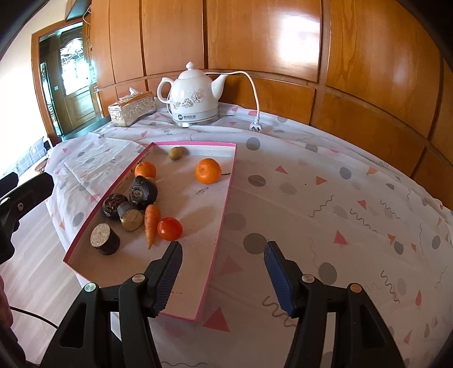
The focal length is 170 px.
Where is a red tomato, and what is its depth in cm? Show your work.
Location: (169, 228)
Edges: (161, 220), (178, 238)
Size in pixels = √((178 − 161)² + (238 − 220)²) = 25 px
Physical size ≈ 3.0 cm
Depth = focal length × physical size ÷ size in pixels = 170 × 3.0 ÷ 25 = 20.4 cm
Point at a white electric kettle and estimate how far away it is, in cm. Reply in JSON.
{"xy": [194, 96], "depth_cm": 42.0}
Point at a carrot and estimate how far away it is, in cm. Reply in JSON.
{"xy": [151, 212], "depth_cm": 21.6}
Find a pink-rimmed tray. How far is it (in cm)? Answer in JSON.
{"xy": [186, 199], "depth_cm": 26.0}
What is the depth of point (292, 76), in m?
0.37
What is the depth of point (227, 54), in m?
0.42
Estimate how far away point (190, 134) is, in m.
0.40
